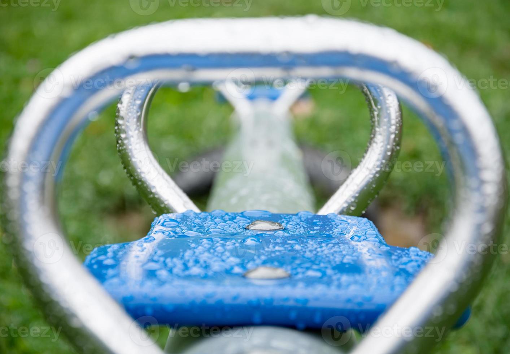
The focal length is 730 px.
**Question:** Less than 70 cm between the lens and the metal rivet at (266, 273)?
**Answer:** yep

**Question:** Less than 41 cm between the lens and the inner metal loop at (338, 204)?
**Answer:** nope

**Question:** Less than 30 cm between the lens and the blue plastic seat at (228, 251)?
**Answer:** nope

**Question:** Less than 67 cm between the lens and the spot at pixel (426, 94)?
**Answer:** yep

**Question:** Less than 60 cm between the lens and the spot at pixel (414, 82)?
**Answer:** yep

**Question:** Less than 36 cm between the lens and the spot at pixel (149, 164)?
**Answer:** nope

